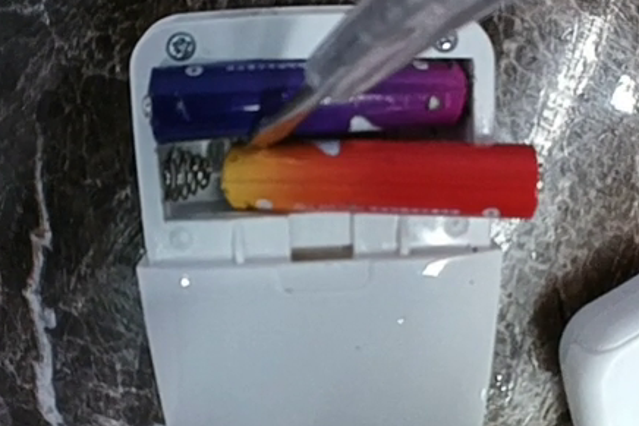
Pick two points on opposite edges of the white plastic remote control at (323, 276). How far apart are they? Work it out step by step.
Real size ~ 5.3 cm
Opposite edges: (138, 283), (500, 270)
Size in pixels = sqrt((500 - 138)**2 + (283 - 270)**2) = 362 px
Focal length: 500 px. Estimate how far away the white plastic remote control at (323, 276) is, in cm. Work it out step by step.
Distance = focal length * real size / size in pixels = 500 * 5.3 / 362 = 7.3 cm
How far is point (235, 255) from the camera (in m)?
0.069
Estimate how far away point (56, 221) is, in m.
0.087
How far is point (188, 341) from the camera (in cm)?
7.0
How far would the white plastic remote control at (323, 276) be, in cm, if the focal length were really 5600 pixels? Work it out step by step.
Distance = focal length * real size / size in pixels = 5600 * 5.3 / 362 = 82.0 cm
